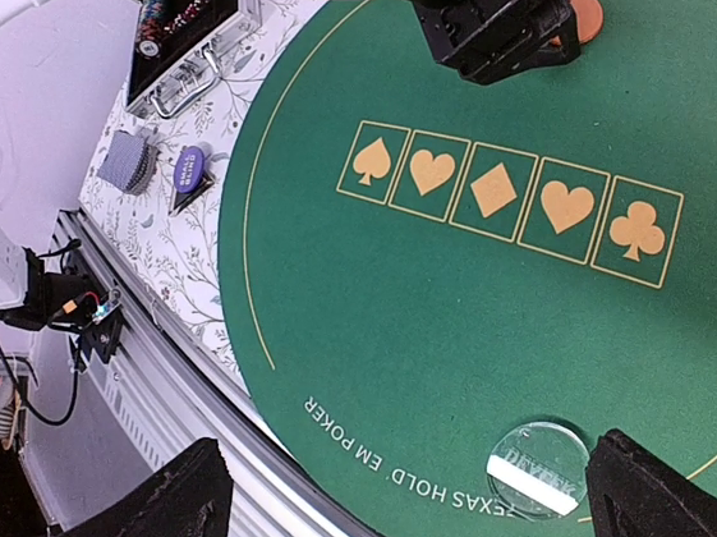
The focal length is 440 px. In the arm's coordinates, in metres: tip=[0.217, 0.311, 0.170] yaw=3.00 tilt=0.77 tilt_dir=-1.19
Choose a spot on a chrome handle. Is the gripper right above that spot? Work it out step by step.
Chrome handle: at (206, 51)
Spot straight below the gripper: (529, 381)
Error right in the image ≈ -0.282 m
Error up in the image ≈ 0.307 m
Image right, in the arm's axes = (cos(yaw), sin(yaw)) = (cos(3.00), sin(3.00)) = (-0.990, 0.141)
Image up, in the arm's axes = (-sin(yaw), cos(yaw)) = (-0.141, -0.990)
Move = error right · image right + error up · image up = -0.282 · (-0.990, 0.141) + 0.307 · (-0.141, -0.990) = (0.236, -0.344) m
Target = tip + move = (0.217, 0.311) + (0.236, -0.344) = (0.453, -0.033) m
Length of the move = √(0.236² + (-0.344)²) = 0.417 m
Lined up (within 0.02 m)? 0.417 ≥ 0.02, so no
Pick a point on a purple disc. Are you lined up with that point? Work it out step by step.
Purple disc: at (189, 166)
Spot straight below the gripper: (529, 381)
Error right in the image ≈ -0.293 m
Error up in the image ≈ 0.185 m
Image right, in the arm's axes = (cos(yaw), sin(yaw)) = (cos(3.00), sin(3.00)) = (-0.990, 0.141)
Image up, in the arm's axes = (-sin(yaw), cos(yaw)) = (-0.141, -0.990)
Move = error right · image right + error up · image up = -0.293 · (-0.990, 0.141) + 0.185 · (-0.141, -0.990) = (0.264, -0.224) m
Target = tip + move = (0.217, 0.311) + (0.264, -0.224) = (0.481, 0.087) m
Length of the move = √(0.264² + (-0.224)²) = 0.346 m
Lined up (within 0.02 m)? 0.346 ≥ 0.02, so no
